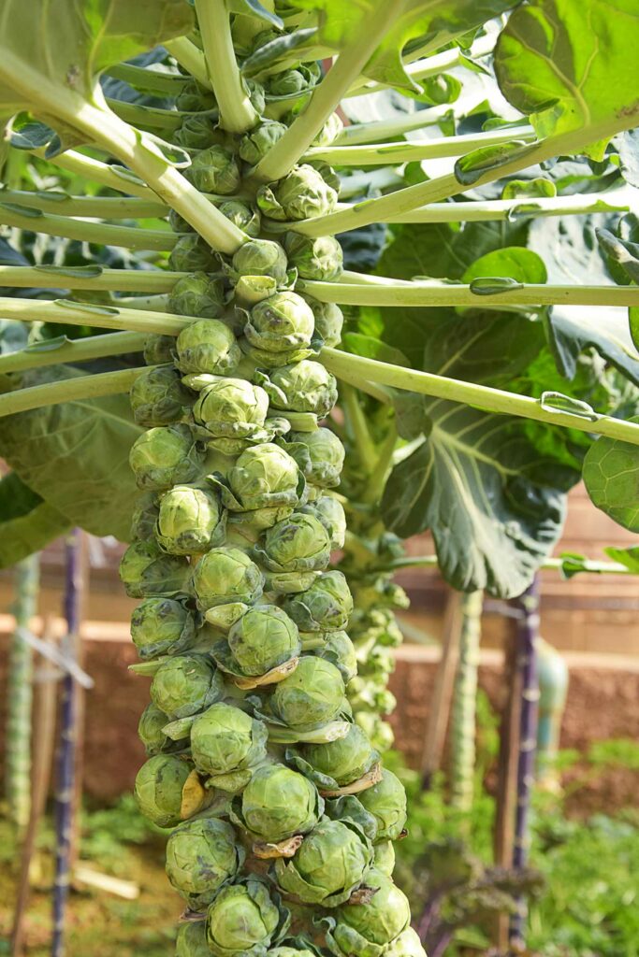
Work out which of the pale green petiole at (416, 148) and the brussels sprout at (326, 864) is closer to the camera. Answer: The brussels sprout.
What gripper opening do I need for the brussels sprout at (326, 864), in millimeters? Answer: Around 35 mm.
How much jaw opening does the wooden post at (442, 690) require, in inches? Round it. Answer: Around 1 in.
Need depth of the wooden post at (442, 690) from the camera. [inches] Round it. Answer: Around 89 in.
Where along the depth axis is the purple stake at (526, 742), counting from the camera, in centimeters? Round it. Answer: Around 176 cm.
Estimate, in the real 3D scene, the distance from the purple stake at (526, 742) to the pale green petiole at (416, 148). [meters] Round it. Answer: Around 1.08 m.
